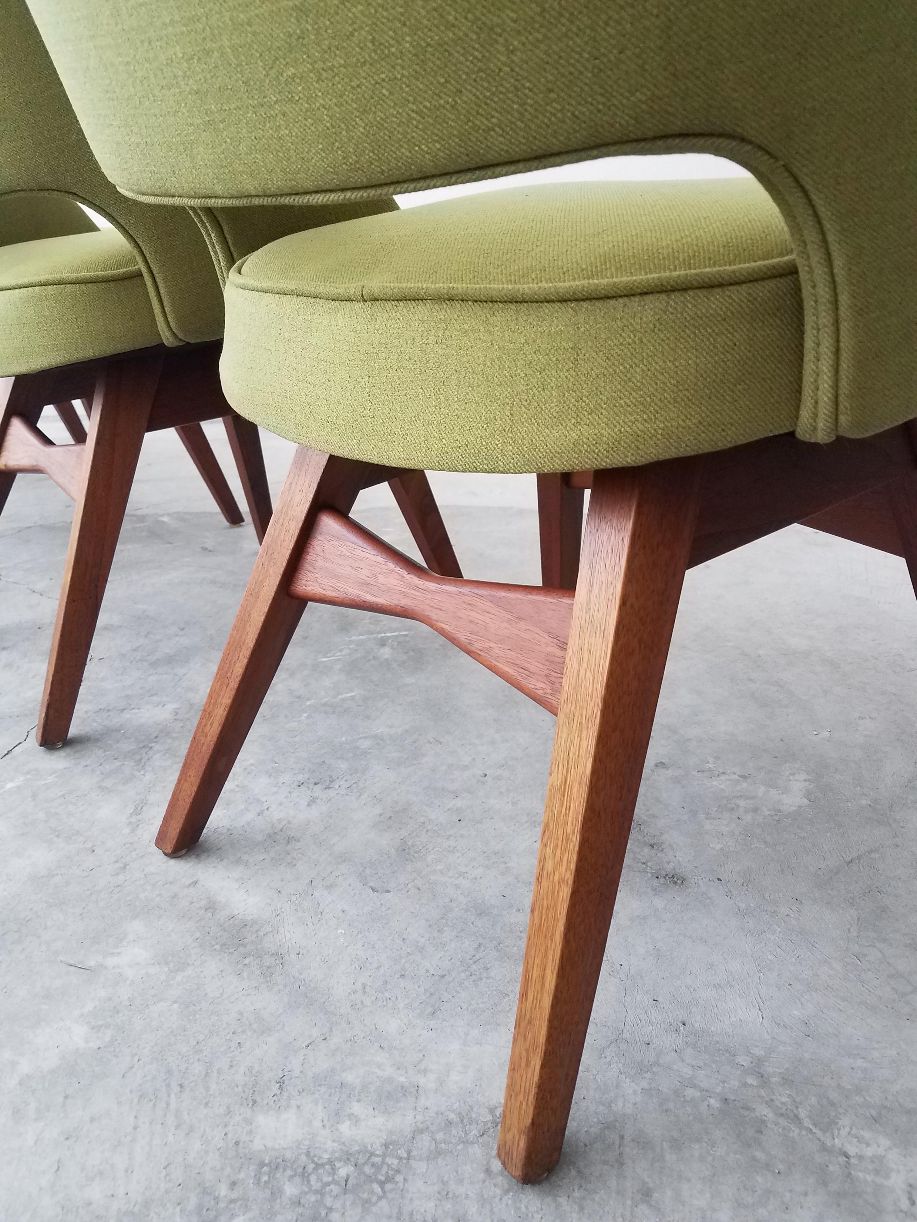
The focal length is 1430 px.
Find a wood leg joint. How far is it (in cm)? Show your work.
Pixel: (441, 605)
Endpoints: (304, 549), (564, 656)
Size in pixels = sqrt((564 - 304)**2 + (656 - 549)**2) = 281 px
True size ~ 20.6 cm
Distance from the camera = focal length * true size / size in pixels = 1430 * 20.6 / 281 = 104.8 cm
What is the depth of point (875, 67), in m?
0.720
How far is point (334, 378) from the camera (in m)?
0.914
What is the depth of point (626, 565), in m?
0.886
